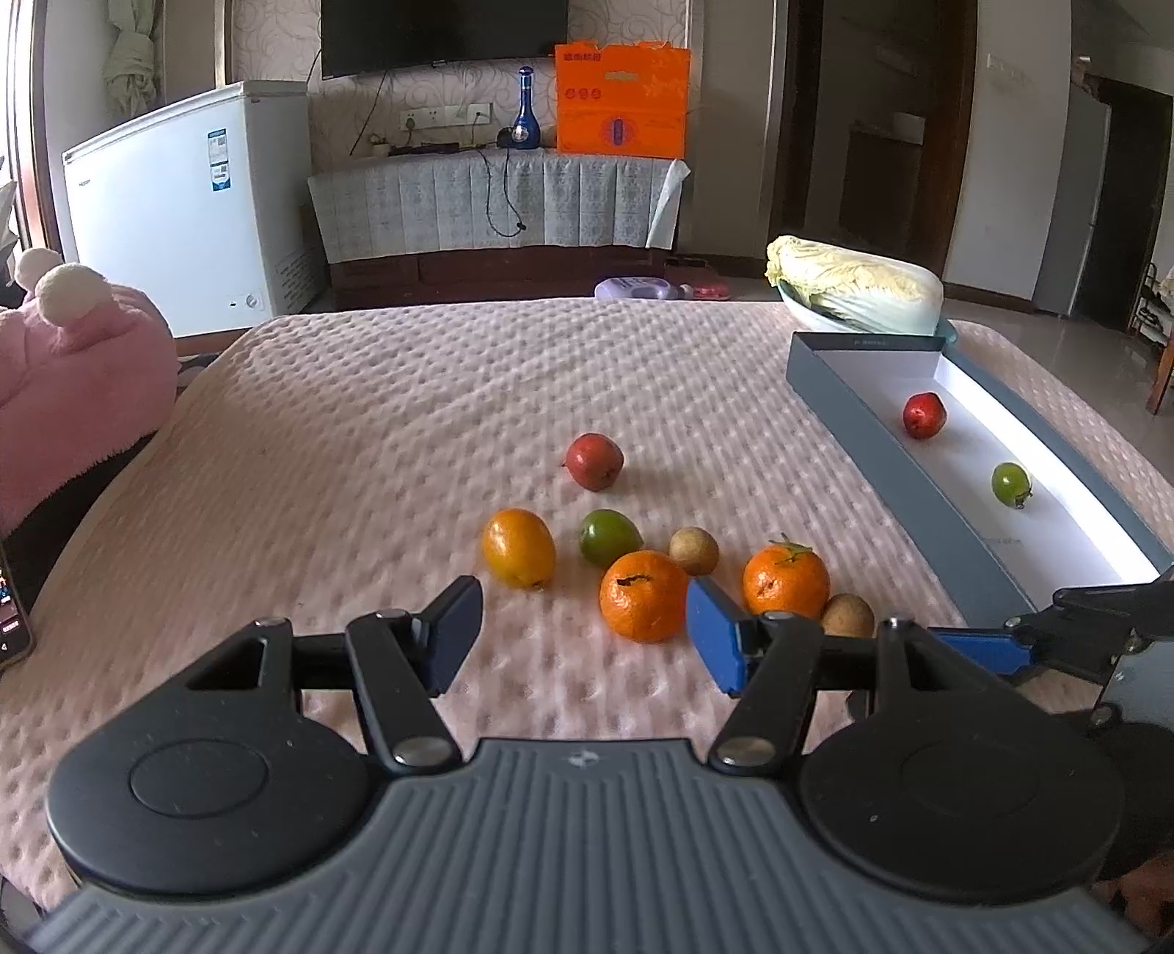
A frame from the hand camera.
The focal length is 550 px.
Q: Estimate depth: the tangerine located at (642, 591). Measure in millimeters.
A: 219 millimeters.
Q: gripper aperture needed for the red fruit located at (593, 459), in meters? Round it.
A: 0.03 meters.
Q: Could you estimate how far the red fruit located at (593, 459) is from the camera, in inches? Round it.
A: 12 inches.
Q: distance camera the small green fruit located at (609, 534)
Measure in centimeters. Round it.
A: 26 centimeters.
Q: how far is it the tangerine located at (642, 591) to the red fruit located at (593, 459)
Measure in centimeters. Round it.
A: 10 centimeters.
